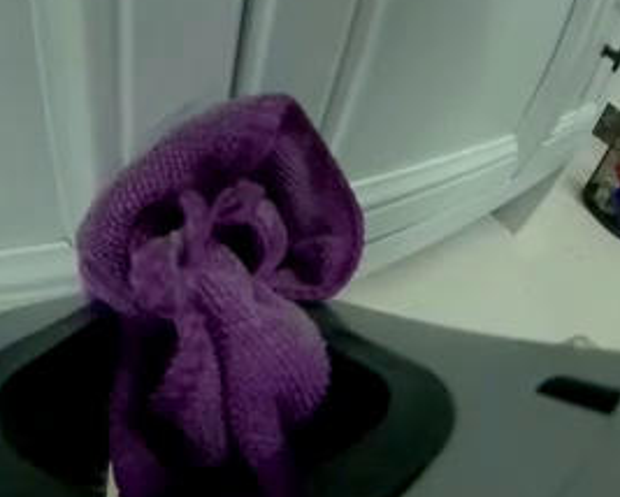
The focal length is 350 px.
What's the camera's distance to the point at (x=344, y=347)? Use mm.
86 millimeters
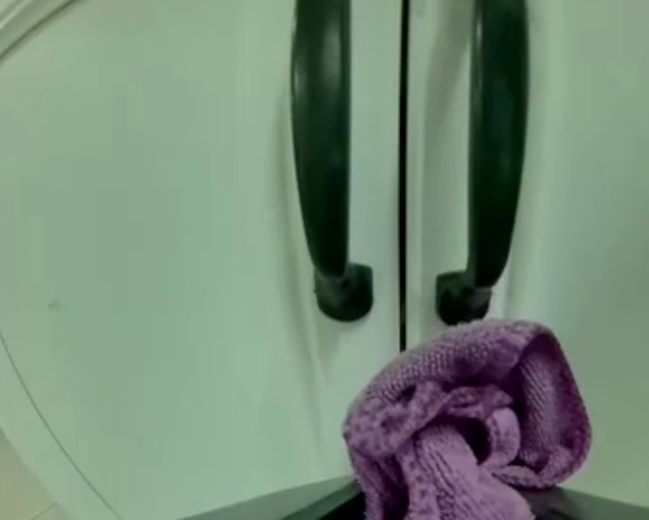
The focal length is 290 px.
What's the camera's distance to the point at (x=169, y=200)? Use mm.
105 millimeters
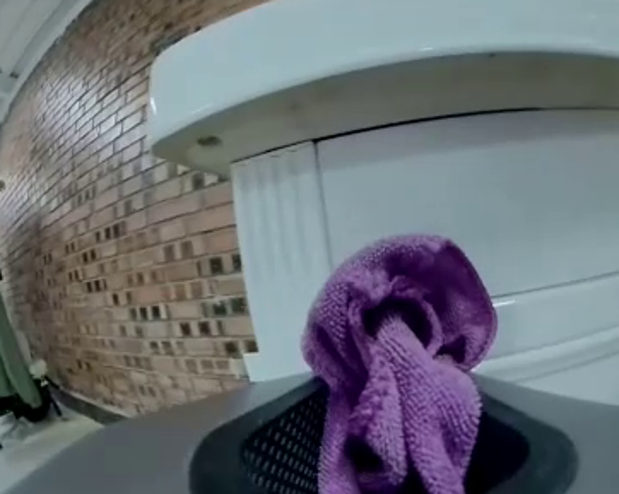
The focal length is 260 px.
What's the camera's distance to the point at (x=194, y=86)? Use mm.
94 millimeters
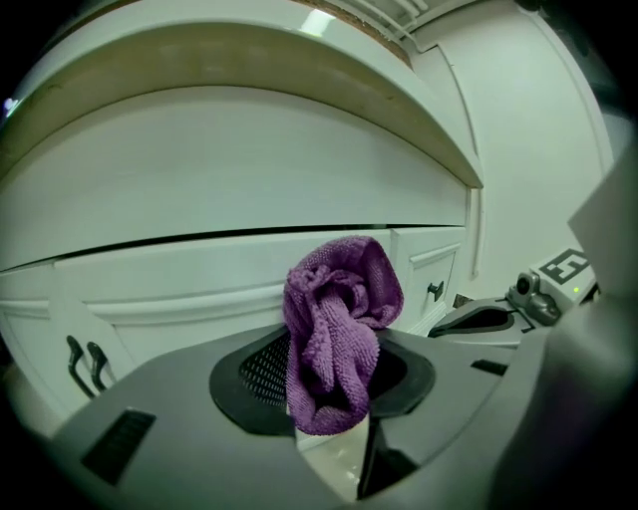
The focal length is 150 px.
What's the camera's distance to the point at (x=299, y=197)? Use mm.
90 millimeters
